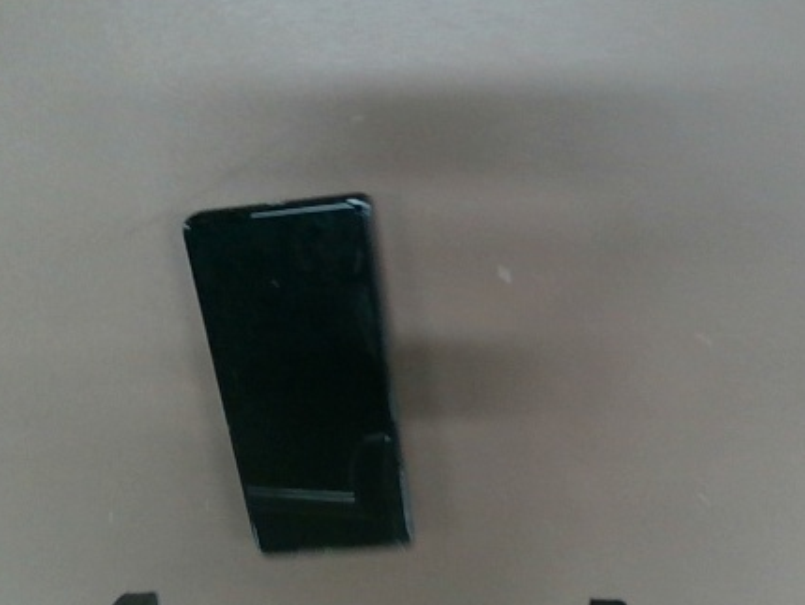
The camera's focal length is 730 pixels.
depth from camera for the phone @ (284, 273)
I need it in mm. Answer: 280 millimetres
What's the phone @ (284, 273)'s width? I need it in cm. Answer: 7.1 centimetres
